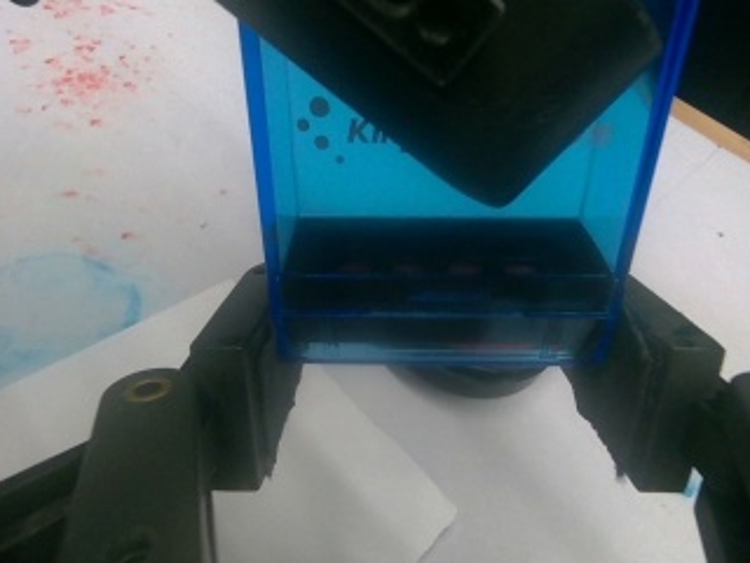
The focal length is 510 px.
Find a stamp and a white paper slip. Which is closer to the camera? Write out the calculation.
Stamp: pixel (446, 212), depth ~ 7.4 cm
White paper slip: pixel (364, 482), depth ~ 14.3 cm
Comparison: 7.4 < 14.3
Closer: stamp
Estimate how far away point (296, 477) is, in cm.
13.9
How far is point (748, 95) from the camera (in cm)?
135.4
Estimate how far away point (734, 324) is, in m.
0.228
